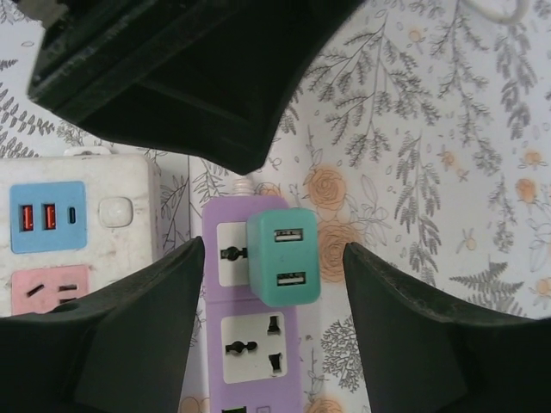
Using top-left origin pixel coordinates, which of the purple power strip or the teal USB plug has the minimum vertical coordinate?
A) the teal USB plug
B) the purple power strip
A)
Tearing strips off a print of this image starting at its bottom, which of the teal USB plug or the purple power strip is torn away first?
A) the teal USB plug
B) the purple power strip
B)
